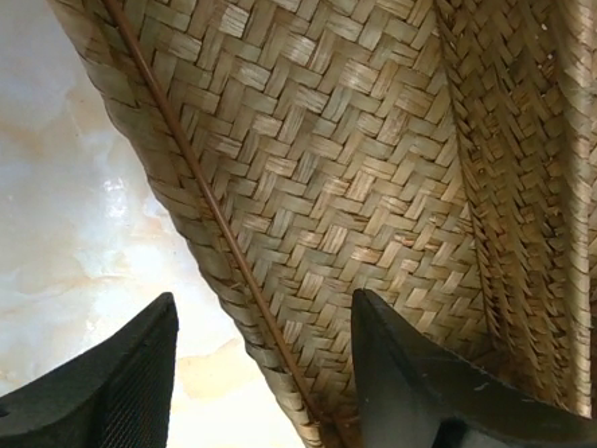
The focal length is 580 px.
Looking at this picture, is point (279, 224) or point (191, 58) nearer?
point (191, 58)

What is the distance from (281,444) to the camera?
0.253 meters

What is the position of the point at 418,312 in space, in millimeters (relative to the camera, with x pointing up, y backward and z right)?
(-33, -219, 45)

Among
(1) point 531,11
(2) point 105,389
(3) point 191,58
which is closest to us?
(2) point 105,389

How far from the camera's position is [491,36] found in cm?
14.2

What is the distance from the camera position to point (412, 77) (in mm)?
171

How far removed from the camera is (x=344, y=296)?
0.208 m

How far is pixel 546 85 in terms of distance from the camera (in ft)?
0.432

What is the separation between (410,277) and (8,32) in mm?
148

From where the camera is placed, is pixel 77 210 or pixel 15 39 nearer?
pixel 15 39

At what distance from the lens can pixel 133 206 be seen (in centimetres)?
17.1

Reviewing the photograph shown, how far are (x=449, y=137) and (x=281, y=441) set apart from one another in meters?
0.149

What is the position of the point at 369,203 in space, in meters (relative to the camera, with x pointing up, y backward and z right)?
(0.006, -0.190, 0.023)

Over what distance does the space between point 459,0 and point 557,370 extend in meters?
0.114

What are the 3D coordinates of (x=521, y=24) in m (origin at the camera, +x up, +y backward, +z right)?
(0.044, -0.131, 0.049)

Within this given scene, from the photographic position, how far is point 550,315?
17.3 cm

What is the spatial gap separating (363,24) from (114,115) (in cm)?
7.1

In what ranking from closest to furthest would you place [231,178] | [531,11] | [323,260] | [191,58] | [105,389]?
1. [105,389]
2. [531,11]
3. [191,58]
4. [231,178]
5. [323,260]

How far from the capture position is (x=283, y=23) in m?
0.152

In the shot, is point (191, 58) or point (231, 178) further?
point (231, 178)

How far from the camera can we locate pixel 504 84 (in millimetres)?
147

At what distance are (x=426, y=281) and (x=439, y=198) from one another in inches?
1.35
